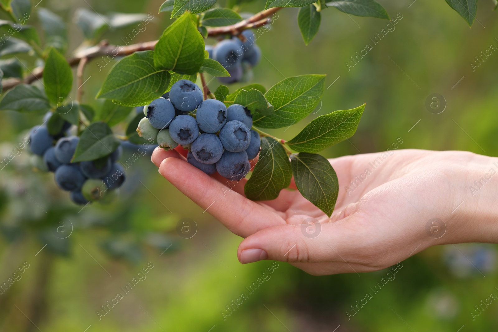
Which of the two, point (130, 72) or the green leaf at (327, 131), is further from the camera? The farther one is the green leaf at (327, 131).
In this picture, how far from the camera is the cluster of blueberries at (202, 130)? Depth: 0.205 m.
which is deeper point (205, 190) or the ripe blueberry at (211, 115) I think point (205, 190).
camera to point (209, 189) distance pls The depth is 0.250 m.
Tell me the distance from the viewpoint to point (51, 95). That's 0.252 m.
